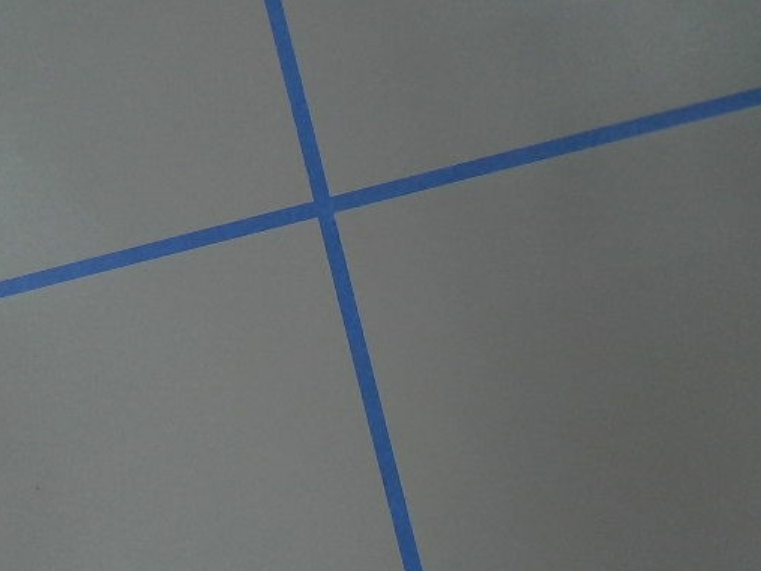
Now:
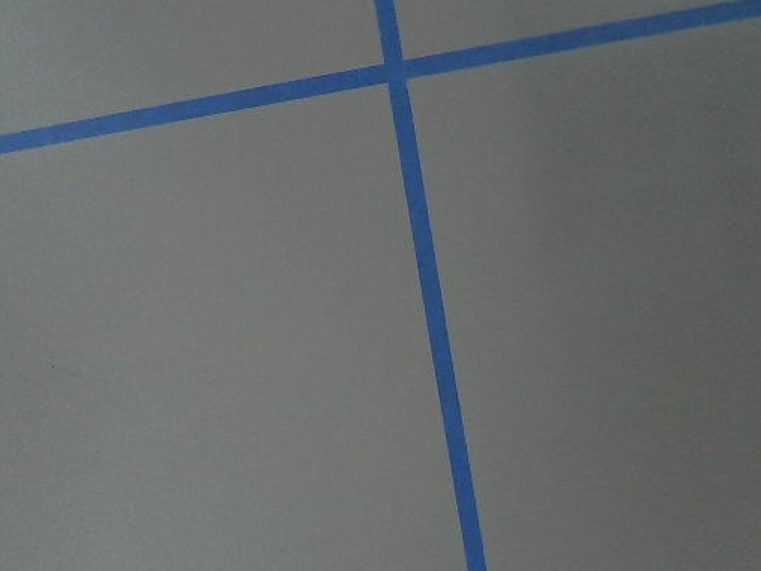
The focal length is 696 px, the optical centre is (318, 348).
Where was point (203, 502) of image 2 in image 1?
out of view
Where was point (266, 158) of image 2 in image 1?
[216, 289]
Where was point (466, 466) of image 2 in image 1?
[415, 555]
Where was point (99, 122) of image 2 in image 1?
[69, 268]
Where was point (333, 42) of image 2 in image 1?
[268, 186]
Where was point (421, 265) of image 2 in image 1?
[359, 374]
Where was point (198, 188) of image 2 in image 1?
[158, 320]
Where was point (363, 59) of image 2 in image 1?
[295, 199]
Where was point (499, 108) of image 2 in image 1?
[417, 232]
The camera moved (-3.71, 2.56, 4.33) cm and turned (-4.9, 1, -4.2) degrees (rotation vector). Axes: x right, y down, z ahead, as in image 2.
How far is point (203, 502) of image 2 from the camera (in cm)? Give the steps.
Same point in image 1: out of view, so can't triangulate
Estimated depth ≈ 38.5 cm
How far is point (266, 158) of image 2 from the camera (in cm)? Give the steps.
Same point in image 1: (216, 289)
Lens distortion: small
Corrected for the turn = (216, 289) rotated by (4.9, -1, 4.2) degrees = (209, 220)
Disparity in y = 220 - 158 = 62 px
Pixels from centre = 220 - 348 = -128 px
Depth = (focal length * move down - pixels from centre * move ahead) / disparity = (696 * 2.56 - (-128) * 4.33) / 62 = (1781.76 - (-554.24)) / 62 = 2336 / 62 = 37.7 cm
